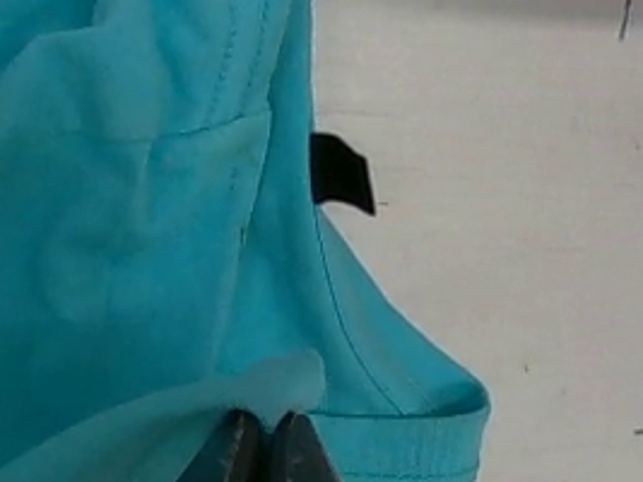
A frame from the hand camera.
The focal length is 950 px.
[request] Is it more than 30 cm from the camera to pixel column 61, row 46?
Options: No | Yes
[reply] No
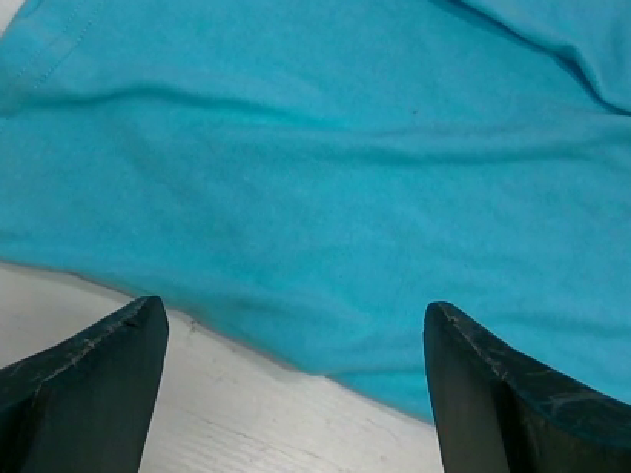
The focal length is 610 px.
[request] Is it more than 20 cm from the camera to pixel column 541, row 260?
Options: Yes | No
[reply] Yes
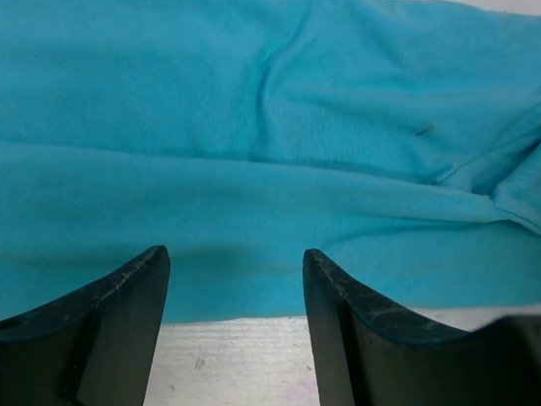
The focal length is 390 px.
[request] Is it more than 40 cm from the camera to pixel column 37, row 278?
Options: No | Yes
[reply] No
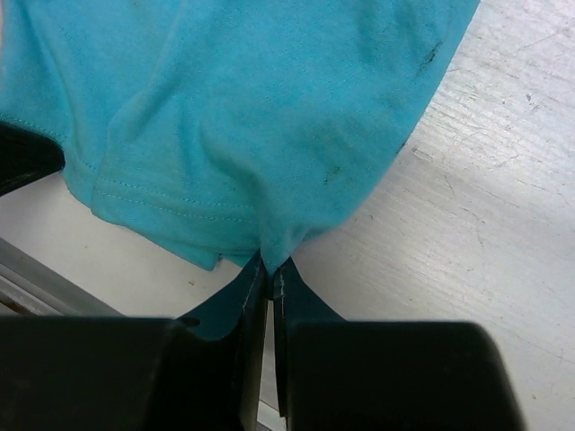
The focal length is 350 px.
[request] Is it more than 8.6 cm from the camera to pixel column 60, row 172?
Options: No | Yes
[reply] Yes
